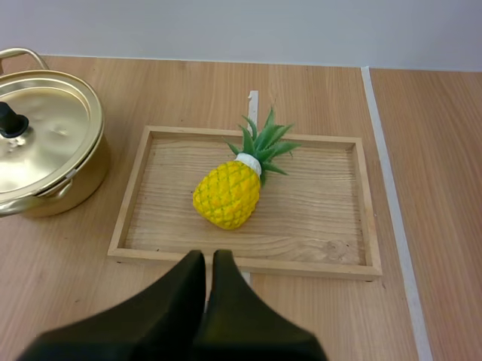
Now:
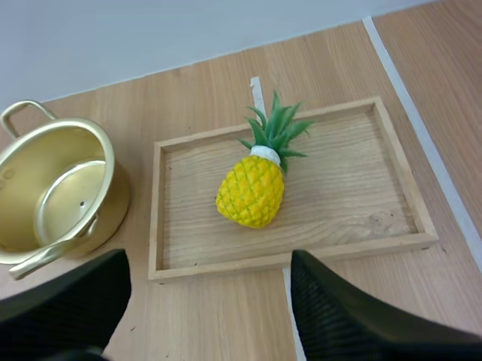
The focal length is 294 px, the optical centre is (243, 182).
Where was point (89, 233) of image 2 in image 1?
[59, 196]
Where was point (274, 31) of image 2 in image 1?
[282, 55]
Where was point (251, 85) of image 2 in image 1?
[250, 97]
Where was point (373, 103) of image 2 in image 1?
[354, 143]
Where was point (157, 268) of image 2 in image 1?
[119, 246]
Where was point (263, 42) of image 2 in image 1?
[269, 61]
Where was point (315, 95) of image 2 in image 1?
[305, 123]
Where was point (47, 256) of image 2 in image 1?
[11, 207]
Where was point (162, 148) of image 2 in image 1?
[151, 132]
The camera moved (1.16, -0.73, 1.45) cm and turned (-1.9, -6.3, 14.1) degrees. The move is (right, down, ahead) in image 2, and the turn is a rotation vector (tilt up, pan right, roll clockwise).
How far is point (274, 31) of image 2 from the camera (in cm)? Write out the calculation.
Match in image 1: (282, 55)
Lens distortion: small
With the camera's turn undone = (282, 55) rotated by (1.9, 6.3, -14.1) degrees = (281, 31)
Parallax in x = 281 - 274 = 7 px, too small to triangulate
Depth ~ 40.1 cm
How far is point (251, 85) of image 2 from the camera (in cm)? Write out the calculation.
Match in image 1: (250, 97)
Lens distortion: small
With the camera's turn undone = (250, 97) rotated by (1.9, 6.3, -14.1) degrees = (260, 83)
Parallax in x = 260 - 251 = 9 px, too small to triangulate
Depth ~ 38.8 cm
